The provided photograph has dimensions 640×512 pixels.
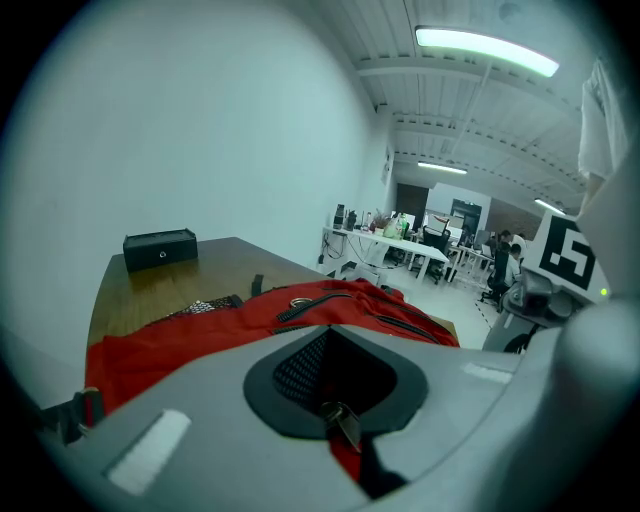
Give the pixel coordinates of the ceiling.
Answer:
[450, 100]

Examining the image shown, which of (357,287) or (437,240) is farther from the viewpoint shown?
(437,240)

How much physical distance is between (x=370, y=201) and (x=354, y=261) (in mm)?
1032

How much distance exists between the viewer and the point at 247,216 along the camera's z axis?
0.785m

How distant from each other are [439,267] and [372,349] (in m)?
3.827

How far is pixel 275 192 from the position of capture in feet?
2.956

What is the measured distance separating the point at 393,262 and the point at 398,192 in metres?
2.969

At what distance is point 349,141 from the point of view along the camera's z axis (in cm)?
145.8

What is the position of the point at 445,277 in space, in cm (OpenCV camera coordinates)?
(292.2, 51.9, 295.9)

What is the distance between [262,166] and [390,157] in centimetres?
263.6

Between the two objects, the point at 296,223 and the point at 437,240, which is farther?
the point at 437,240

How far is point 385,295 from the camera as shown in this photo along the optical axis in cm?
34.2

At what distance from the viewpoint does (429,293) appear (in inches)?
88.44

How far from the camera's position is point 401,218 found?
4.786ft

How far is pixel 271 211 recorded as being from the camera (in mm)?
921

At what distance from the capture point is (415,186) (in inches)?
181.93

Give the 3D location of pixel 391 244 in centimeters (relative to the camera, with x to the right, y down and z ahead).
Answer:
(62.8, -10.0, 128.3)

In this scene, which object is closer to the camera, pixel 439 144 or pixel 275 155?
pixel 275 155
